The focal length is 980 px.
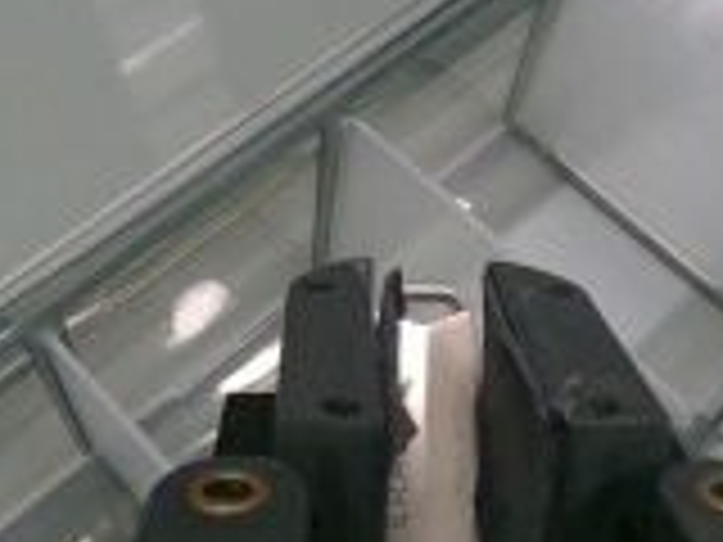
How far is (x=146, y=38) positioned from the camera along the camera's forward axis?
0.622 ft

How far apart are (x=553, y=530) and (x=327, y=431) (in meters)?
0.020

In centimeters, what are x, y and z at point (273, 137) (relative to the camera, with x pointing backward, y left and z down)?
(-13.7, 1.2, -1.8)

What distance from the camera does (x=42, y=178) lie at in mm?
171

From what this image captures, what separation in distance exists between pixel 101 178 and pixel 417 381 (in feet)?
0.302

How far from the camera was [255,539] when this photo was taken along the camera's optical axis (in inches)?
2.62

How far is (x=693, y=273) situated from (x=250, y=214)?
3.08 inches

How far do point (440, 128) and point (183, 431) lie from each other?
0.075m

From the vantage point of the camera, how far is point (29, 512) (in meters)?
0.144

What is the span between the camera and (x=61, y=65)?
0.185m

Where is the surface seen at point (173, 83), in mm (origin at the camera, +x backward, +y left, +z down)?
(-184, 35, -34)

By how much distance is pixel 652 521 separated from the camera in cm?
7.2

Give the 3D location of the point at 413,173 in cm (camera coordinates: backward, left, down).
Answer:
(-12.9, -0.7, -1.2)

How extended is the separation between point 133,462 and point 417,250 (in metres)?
0.049

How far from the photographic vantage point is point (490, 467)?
0.093 metres

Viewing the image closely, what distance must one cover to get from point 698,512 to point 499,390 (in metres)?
0.026

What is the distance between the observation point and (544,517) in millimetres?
78

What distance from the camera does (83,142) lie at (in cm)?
17.6
